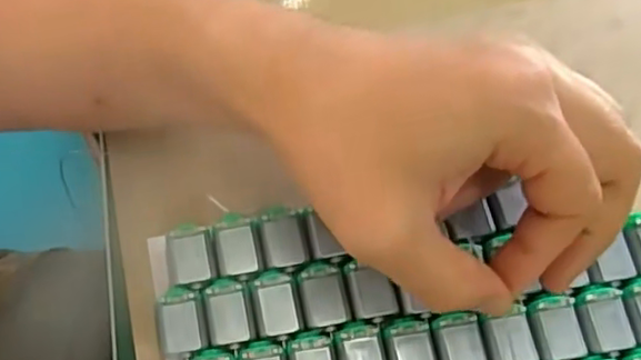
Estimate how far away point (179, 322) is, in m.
0.273
